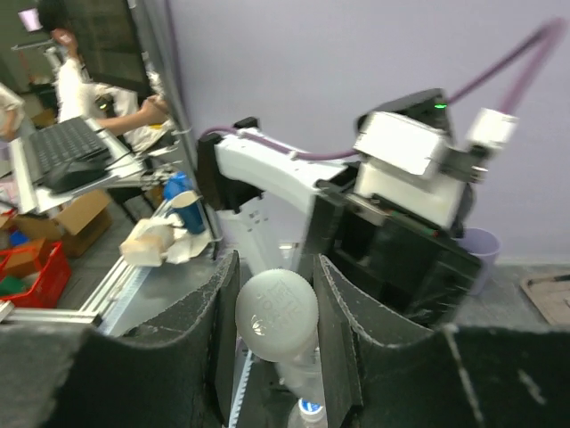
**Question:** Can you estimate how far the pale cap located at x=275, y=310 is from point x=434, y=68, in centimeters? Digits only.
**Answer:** 67.0

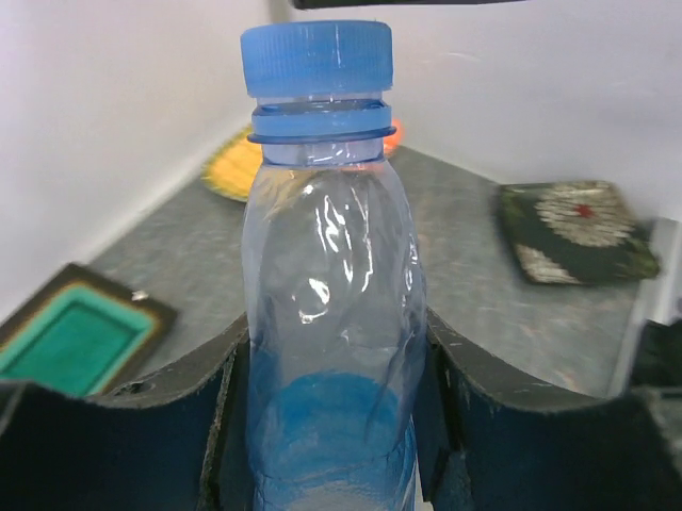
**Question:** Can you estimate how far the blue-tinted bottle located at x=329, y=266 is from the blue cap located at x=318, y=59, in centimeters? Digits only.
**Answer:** 4.0

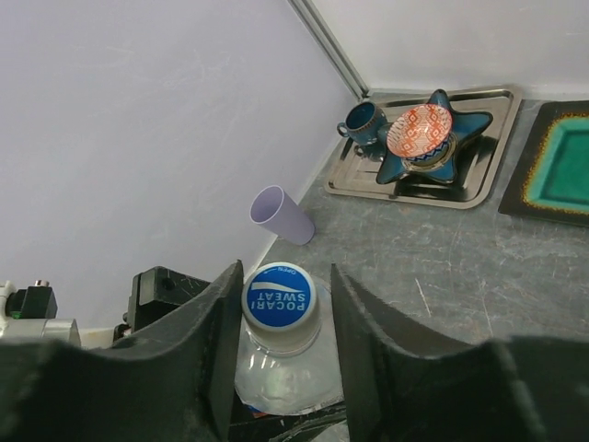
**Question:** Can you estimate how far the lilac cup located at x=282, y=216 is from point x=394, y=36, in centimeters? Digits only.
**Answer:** 42.6

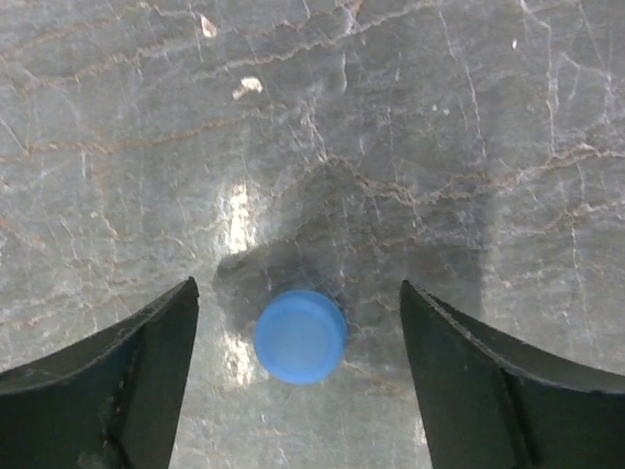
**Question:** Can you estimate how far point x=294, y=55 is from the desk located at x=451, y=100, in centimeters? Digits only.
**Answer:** 5.6

